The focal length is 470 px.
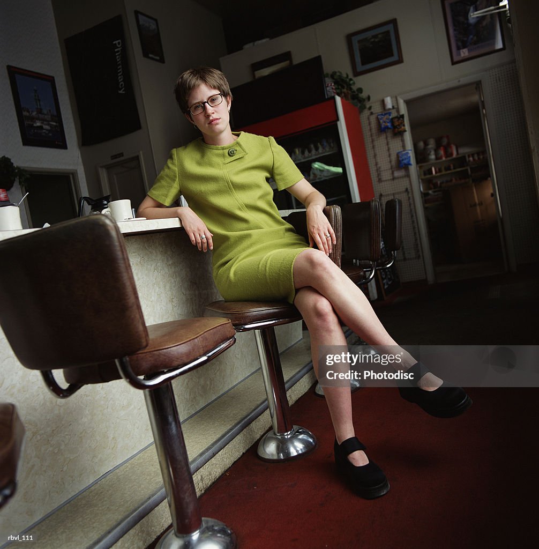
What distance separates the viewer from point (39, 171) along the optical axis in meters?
4.83

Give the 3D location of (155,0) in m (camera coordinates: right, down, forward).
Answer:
(-1.33, -3.20, 5.46)

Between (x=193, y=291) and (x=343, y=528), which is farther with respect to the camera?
(x=193, y=291)

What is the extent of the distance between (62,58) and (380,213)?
4808 mm

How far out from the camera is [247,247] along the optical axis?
1645 mm

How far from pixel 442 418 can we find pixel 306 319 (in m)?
0.76

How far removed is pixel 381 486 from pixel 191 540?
542 millimetres

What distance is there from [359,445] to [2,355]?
105cm

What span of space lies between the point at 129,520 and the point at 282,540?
0.42m

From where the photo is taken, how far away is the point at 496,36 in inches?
193

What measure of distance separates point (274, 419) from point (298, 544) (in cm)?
56

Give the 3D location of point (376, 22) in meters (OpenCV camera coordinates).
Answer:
(1.23, -2.89, 5.37)

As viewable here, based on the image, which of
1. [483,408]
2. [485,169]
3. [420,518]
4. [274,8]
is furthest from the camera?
[485,169]

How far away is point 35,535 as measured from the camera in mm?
1242

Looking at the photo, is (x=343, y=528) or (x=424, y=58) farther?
(x=424, y=58)

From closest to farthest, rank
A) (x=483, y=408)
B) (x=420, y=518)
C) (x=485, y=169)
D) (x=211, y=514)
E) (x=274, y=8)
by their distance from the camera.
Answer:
1. (x=420, y=518)
2. (x=211, y=514)
3. (x=483, y=408)
4. (x=274, y=8)
5. (x=485, y=169)

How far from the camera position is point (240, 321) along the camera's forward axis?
1424 mm

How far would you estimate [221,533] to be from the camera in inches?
48.9

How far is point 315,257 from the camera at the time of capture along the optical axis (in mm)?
1410

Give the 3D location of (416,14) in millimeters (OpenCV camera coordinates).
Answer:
(1630, -2894, 5207)

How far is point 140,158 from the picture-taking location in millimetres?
5188

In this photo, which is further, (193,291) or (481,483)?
(193,291)

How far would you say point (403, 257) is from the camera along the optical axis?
556 centimetres
